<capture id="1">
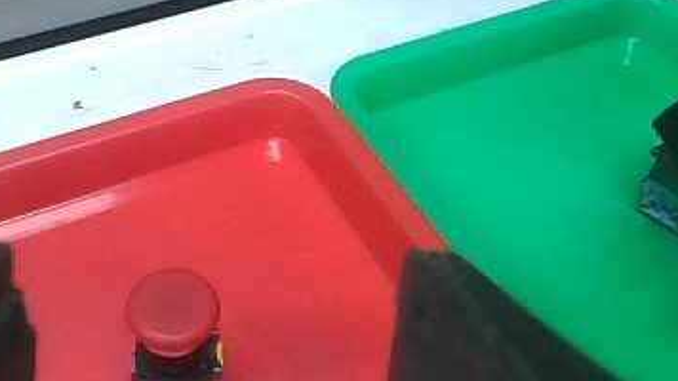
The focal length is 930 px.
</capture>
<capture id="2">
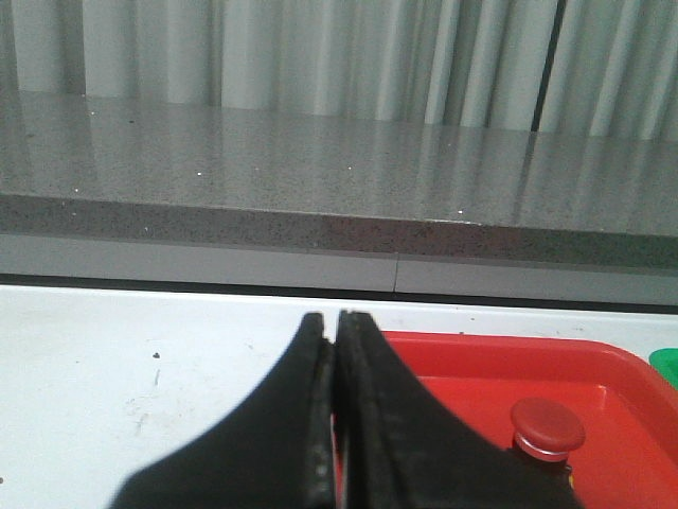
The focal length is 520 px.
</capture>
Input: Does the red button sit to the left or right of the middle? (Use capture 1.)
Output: left
